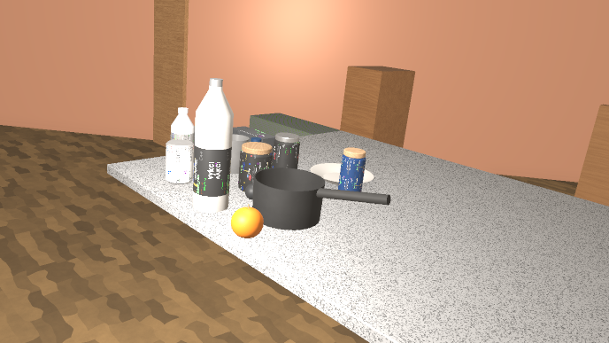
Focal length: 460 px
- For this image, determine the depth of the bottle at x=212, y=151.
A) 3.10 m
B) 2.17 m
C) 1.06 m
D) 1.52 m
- C) 1.06 m
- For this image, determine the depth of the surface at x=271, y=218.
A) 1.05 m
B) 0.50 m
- A) 1.05 m
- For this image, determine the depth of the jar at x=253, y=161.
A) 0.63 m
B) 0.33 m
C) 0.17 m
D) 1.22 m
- D) 1.22 m
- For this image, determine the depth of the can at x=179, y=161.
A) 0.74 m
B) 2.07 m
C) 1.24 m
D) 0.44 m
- C) 1.24 m
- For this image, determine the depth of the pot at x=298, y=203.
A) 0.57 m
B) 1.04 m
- B) 1.04 m
